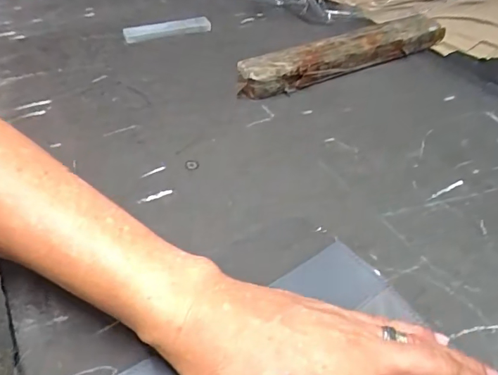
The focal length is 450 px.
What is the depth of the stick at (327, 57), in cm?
52.0
